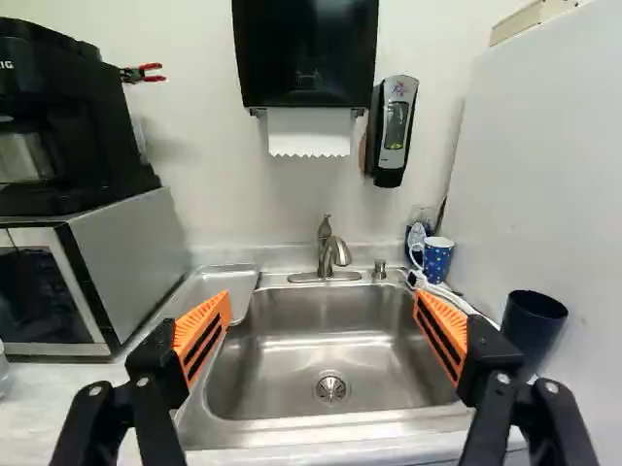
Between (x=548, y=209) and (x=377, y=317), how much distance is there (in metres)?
0.558

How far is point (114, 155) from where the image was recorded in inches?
21.05

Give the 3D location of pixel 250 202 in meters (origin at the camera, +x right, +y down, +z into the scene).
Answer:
(-0.245, -0.139, 0.813)

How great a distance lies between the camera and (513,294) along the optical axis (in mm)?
457

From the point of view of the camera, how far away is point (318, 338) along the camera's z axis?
0.812 meters

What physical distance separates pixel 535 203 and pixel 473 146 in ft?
0.880

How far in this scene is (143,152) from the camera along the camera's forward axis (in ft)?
2.137

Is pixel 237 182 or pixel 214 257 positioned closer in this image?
pixel 237 182

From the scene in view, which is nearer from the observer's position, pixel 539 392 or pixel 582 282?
pixel 539 392

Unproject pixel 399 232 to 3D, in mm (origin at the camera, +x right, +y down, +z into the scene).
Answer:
(309, -37, 898)

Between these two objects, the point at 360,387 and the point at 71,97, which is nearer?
the point at 71,97

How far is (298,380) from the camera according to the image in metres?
0.700

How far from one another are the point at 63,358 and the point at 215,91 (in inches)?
30.77

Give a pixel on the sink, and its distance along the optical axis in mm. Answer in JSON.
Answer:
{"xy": [329, 349], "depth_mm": 791}

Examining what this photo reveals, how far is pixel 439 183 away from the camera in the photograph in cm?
82.7

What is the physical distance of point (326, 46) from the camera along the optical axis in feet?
1.547

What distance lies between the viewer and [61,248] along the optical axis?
0.394 m

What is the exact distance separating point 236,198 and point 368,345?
68.3 centimetres
